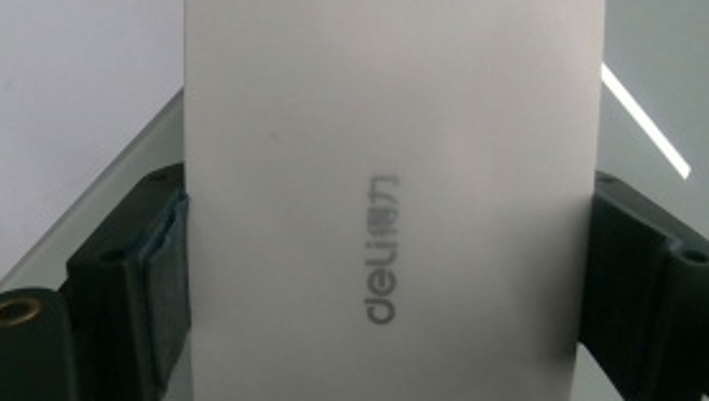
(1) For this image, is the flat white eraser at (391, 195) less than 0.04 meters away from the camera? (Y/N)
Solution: N
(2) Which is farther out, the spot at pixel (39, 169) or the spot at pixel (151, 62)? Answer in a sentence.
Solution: The spot at pixel (151, 62) lies farther out.
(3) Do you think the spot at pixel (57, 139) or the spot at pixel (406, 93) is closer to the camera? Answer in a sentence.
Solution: It's the spot at pixel (406, 93).
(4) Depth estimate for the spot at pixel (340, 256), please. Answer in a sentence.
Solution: The depth is 0.087 meters.
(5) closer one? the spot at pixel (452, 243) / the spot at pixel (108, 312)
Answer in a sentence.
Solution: Pretty sure it's the spot at pixel (108, 312).
